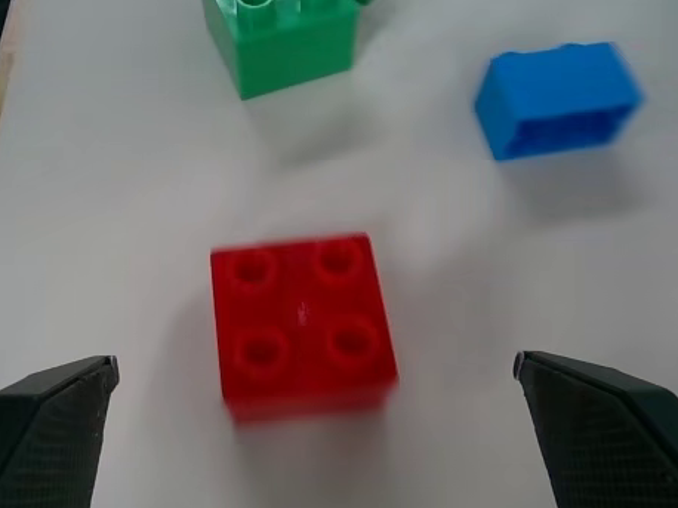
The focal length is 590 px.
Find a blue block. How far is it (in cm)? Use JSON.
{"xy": [569, 97], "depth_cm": 13.8}
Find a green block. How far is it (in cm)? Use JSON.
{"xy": [282, 25], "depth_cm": 14.2}
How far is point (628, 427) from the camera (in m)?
0.07
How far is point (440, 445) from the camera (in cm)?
12.0
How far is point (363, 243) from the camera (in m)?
0.11
